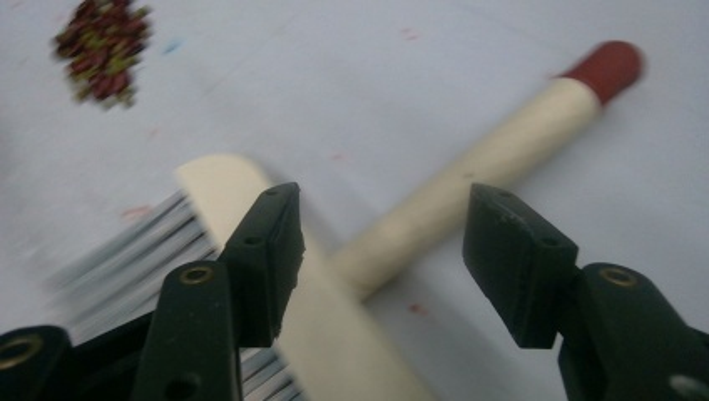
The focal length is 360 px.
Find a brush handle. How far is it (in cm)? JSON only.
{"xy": [545, 124], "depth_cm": 15.0}
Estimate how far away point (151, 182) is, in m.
0.18
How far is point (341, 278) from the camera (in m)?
0.14
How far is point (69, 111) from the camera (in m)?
0.20
